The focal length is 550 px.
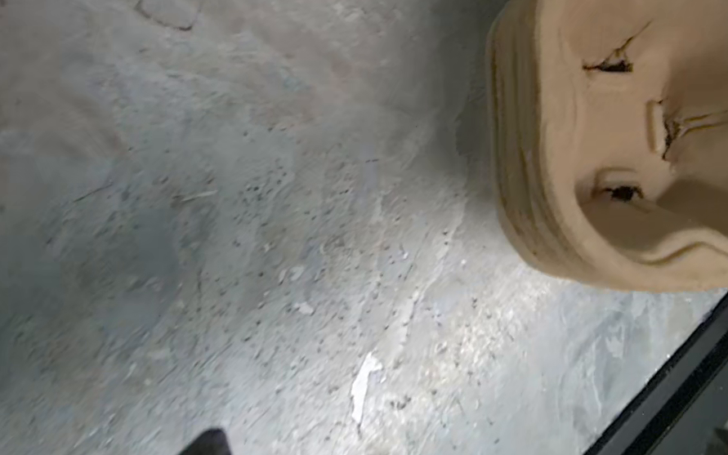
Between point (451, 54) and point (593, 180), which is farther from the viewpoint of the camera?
point (451, 54)

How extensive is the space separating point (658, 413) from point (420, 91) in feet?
0.563

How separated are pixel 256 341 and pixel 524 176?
0.370ft

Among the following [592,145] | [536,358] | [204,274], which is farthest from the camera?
[536,358]

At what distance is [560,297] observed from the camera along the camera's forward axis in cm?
23.3

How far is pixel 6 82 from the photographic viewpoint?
0.200 m

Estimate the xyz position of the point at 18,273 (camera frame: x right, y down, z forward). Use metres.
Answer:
(-0.106, 0.011, 0.203)

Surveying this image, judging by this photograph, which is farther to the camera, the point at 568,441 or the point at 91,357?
the point at 568,441

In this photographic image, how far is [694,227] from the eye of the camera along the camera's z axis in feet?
0.505

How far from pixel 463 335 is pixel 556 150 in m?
0.102

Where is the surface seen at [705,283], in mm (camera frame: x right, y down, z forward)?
(102, 16, 152)

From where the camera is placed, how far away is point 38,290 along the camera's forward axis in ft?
0.668

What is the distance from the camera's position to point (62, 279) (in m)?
0.205

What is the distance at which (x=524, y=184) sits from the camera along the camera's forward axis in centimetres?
16.0

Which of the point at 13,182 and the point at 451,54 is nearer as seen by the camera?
the point at 13,182

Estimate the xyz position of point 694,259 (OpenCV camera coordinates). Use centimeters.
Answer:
(9.8, 1.0, 15.1)

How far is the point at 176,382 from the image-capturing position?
0.692ft

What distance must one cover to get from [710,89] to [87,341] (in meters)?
0.229

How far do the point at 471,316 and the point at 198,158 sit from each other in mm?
118

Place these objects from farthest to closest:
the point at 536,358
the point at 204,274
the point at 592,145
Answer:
the point at 536,358, the point at 204,274, the point at 592,145

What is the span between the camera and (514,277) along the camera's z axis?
0.229 m

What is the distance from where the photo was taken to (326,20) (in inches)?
8.44
